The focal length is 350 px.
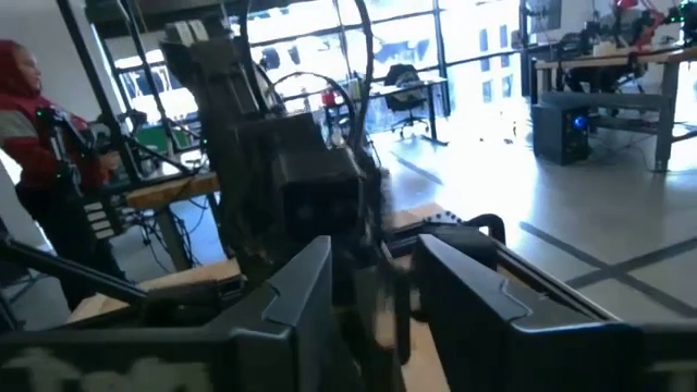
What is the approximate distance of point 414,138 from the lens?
4.910 meters

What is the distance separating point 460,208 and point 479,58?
9.532ft

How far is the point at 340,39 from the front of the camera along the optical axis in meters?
4.437

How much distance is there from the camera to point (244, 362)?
35 mm

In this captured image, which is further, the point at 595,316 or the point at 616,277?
the point at 616,277

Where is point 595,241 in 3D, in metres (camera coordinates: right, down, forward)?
(1.390, 0.267, 1.958)

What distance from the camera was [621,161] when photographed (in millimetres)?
2891

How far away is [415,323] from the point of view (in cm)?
46.1

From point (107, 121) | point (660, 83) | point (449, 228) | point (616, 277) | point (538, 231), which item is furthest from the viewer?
point (660, 83)

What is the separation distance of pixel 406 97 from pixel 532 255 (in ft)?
10.600

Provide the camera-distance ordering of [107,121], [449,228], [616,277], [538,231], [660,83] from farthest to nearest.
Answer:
[660,83] → [538,231] → [616,277] → [107,121] → [449,228]

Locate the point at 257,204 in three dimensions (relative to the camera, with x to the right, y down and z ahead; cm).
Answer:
(-5.7, 0.7, 22.6)

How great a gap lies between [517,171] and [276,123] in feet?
10.835

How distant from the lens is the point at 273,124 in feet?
0.733

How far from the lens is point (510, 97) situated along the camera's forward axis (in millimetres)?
4771

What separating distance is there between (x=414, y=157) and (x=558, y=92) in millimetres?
1547

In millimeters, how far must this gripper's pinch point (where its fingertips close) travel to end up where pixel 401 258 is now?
521

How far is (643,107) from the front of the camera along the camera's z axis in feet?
8.738

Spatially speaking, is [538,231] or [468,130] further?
[468,130]

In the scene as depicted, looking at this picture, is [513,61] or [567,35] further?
[513,61]

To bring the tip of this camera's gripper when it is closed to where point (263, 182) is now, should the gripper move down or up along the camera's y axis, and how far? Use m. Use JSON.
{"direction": "up", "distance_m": 0.025}

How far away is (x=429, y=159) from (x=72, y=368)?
13.157 ft

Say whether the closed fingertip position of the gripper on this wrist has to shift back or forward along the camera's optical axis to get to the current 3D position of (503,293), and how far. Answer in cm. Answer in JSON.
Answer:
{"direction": "back", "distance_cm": 4.0}

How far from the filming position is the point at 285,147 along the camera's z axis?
0.219m

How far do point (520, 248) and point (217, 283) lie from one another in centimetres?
187.7

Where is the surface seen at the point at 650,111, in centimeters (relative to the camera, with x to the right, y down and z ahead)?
(243.8, -65.4, 280.4)

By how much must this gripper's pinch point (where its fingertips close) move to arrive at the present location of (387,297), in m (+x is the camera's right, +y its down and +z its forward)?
(0.009, 0.033, 0.064)
